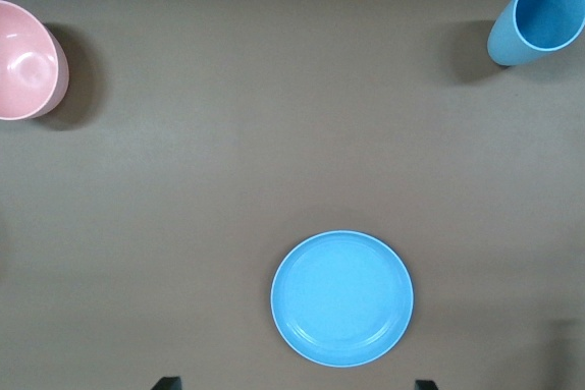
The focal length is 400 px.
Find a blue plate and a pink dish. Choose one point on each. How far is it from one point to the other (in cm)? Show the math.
Blue plate: at (341, 292), depth ~ 56.5 cm
Pink dish: at (34, 70), depth ~ 51.9 cm
Gap in the image plane ~ 50.8 cm
Depth gap = 56.5 - 51.9 = 4.6 cm
Distance = sqrt(gap in the image plane**2 + depth gap**2) = sqrt(50.8**2 + 4.6**2) = 51.0 cm
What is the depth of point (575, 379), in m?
0.59
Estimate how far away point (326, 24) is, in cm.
51.0
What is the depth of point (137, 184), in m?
0.55
